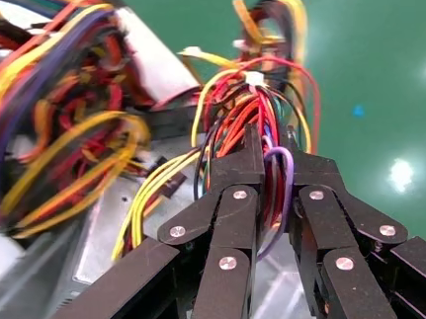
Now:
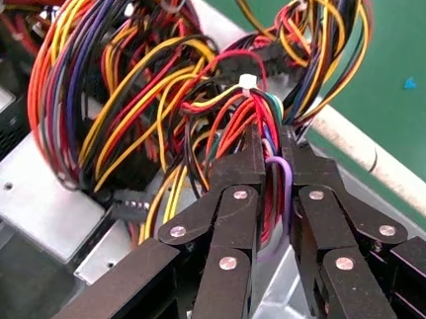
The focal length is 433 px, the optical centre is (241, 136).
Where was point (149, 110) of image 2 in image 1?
[81, 166]
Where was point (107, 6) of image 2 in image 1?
[41, 79]
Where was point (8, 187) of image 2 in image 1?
out of view
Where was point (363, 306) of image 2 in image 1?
on the gripper
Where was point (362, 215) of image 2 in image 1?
on the gripper
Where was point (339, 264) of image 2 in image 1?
on the gripper
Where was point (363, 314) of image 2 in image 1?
on the gripper
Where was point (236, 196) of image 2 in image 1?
on the gripper
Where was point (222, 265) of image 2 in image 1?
on the gripper
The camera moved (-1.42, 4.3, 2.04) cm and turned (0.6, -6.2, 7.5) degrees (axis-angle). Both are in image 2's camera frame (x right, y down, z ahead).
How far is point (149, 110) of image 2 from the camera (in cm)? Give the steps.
Same point in image 1: (81, 166)
Lens distortion: small
With the camera's turn undone = (81, 166) rotated by (-0.6, 6.2, -7.5) degrees = (137, 186)
Parallax in y = 186 - 110 = 76 px
Pixels from centre = 186 - 136 = 50 px
Depth = (focal length * move down - pixels from centre * move ahead) / parallax = (433 * 4.3 - 50 * 2.04) / 76 = (1861.9 - 102) / 76 = 1759.9 / 76 = 23.2 cm
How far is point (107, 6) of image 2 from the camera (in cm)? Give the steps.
Same point in image 1: (41, 79)
Lens distortion: small
With the camera's turn undone = (41, 79) rotated by (-0.6, 6.2, -7.5) degrees = (90, 108)
Parallax in y = 108 - 6 = 102 px
Pixels from centre = 108 - 136 = -28 px
Depth = (focal length * move down - pixels from centre * move ahead) / parallax = (433 * 4.3 - (-28) * 2.04) / 102 = (1861.9 - (-57.12)) / 102 = 1919.02 / 102 = 18.8 cm
